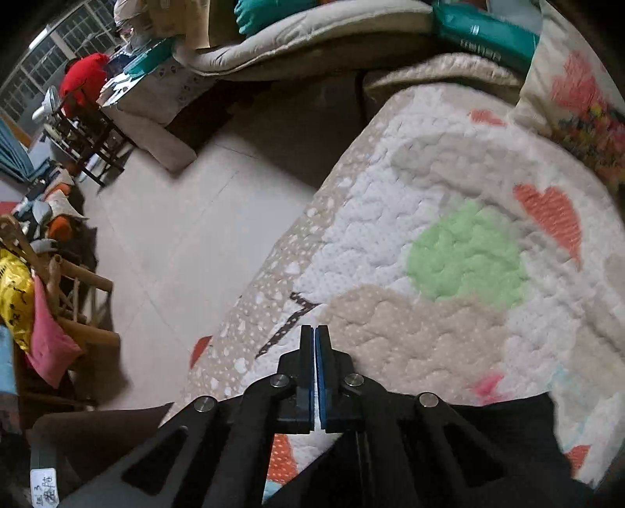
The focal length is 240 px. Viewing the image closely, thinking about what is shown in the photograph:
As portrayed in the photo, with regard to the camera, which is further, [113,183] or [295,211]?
[113,183]

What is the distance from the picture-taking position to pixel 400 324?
5.68 inches

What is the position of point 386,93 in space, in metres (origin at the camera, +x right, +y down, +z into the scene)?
(0.108, -0.246, 0.258)

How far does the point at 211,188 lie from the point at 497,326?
843mm

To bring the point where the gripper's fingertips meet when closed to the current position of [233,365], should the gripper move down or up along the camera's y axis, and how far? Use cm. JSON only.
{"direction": "down", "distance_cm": 4.5}

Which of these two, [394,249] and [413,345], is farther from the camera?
[394,249]

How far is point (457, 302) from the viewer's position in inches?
5.40

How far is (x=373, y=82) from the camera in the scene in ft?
0.85

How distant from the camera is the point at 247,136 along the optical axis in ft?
2.63

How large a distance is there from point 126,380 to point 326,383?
90.1 centimetres

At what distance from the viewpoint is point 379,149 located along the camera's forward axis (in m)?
0.20

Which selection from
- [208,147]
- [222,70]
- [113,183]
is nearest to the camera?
[222,70]

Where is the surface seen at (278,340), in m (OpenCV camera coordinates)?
(-0.023, 0.053, 0.173)

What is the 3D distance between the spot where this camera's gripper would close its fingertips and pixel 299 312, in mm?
46

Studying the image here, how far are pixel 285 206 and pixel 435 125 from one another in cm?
49.8

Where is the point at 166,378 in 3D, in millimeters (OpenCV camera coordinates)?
(-418, 319, 566)

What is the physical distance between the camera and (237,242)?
0.65m

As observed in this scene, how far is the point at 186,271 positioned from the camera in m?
0.66

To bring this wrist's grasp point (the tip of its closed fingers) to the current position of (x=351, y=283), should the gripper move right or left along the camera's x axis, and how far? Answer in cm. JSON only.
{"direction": "right", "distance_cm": 2.8}

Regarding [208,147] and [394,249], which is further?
[208,147]

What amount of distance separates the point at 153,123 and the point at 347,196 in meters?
0.90

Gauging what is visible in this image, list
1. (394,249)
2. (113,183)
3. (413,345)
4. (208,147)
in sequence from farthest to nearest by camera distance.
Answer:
(113,183), (208,147), (394,249), (413,345)

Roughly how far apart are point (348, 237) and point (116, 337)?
2.966 ft

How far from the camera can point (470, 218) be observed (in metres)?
0.15

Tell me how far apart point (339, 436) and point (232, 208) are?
0.69 m

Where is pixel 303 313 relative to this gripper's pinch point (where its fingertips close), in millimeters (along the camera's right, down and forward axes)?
(-5, -5, 43)

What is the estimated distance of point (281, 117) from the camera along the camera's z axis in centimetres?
78.9
